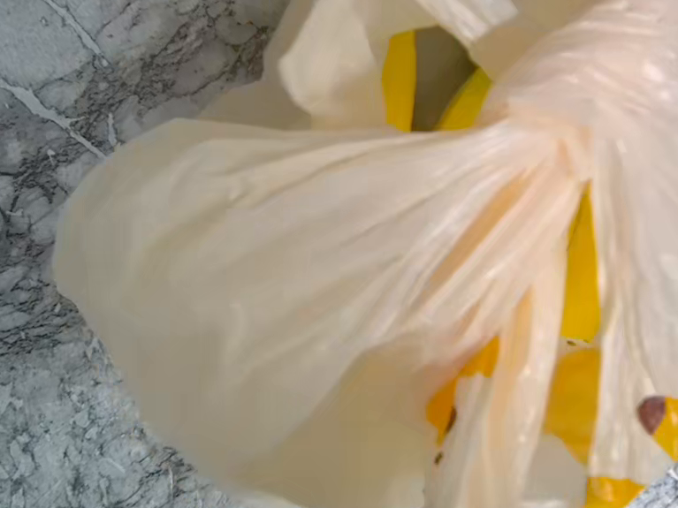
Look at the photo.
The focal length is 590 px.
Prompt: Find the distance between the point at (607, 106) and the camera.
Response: ~111mm.

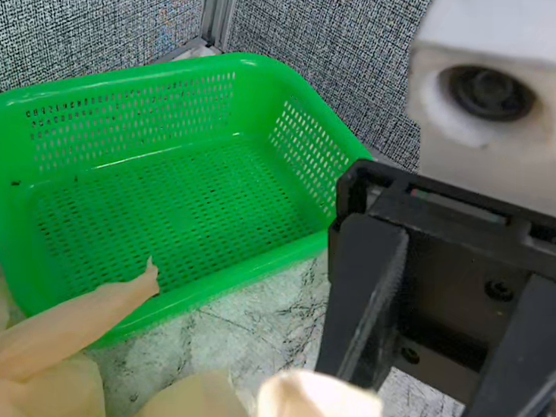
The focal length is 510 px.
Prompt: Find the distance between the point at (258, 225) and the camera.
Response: ~567mm.

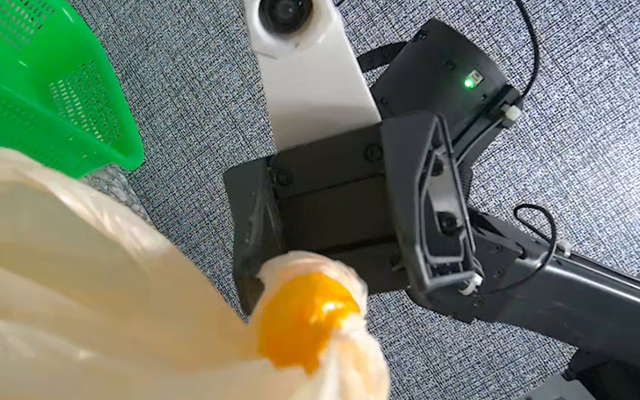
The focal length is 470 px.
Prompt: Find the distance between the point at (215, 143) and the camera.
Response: ~739mm.

